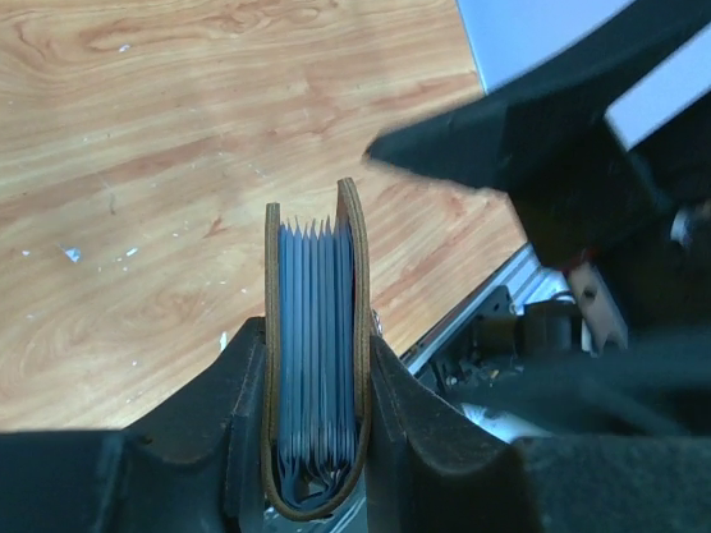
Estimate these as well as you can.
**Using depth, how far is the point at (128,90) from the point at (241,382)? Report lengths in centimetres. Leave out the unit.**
36.0

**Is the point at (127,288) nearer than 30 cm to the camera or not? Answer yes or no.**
no

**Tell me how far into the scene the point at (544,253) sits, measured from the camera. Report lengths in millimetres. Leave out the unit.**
219

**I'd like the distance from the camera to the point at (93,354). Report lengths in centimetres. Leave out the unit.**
35.8

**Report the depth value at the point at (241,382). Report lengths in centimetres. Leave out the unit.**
10.3

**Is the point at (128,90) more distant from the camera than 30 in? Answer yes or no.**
no

